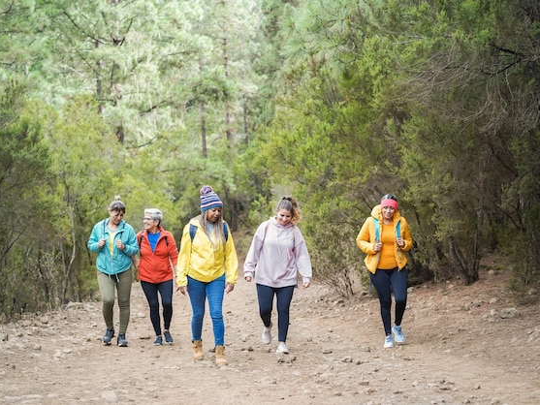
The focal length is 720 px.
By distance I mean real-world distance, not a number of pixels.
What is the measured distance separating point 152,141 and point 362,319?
19749 mm

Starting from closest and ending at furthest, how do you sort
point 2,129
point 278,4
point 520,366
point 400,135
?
point 520,366 → point 400,135 → point 2,129 → point 278,4

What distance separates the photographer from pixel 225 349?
30.2ft

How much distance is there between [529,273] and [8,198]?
990cm

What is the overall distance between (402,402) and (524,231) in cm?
487

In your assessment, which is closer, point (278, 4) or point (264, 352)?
point (264, 352)

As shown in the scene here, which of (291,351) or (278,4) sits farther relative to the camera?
(278,4)

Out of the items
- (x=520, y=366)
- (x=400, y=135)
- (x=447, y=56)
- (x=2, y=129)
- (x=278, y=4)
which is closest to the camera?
(x=520, y=366)

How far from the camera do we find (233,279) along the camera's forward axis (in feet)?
26.1

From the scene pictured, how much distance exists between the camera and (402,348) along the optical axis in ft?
28.9

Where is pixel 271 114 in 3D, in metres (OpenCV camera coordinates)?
(0.11, -4.93, 40.53)

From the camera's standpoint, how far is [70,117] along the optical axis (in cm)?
2025

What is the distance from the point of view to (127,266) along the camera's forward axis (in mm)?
9272

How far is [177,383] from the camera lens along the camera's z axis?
705cm

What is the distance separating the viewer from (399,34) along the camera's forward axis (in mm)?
10783

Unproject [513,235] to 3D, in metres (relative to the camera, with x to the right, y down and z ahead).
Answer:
(3.45, 0.47, 10.21)

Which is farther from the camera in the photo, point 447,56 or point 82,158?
point 82,158

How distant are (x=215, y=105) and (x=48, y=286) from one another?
1839 cm

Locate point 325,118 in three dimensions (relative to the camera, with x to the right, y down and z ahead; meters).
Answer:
(1.03, -1.56, 13.37)

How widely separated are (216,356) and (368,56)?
5.73 m

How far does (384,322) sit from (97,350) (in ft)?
12.0

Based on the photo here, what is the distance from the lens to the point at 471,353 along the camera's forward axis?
26.7 ft

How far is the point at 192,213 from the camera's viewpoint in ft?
142
